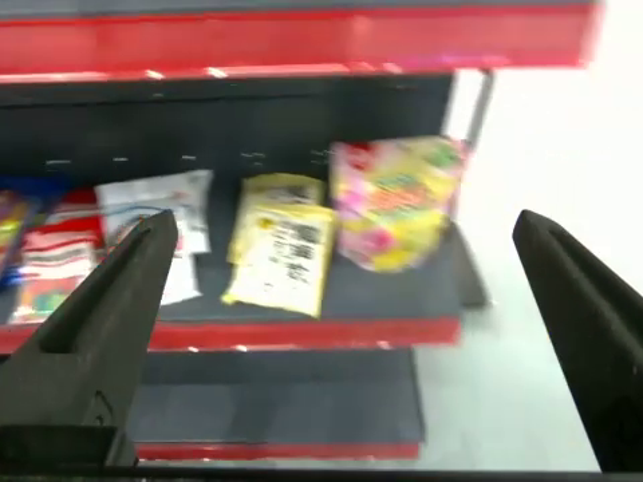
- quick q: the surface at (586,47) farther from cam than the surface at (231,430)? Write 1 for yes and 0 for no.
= 0
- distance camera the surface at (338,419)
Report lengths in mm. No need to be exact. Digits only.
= 968
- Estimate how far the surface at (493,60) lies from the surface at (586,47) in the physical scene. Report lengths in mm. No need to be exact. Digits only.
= 59
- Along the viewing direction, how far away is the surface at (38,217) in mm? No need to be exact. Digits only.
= 733
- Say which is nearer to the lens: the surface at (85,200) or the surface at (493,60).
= surface at (493,60)
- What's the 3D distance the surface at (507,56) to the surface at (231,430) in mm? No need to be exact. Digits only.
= 900
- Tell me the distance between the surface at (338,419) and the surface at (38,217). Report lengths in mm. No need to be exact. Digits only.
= 714
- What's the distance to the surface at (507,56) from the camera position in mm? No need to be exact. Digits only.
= 303
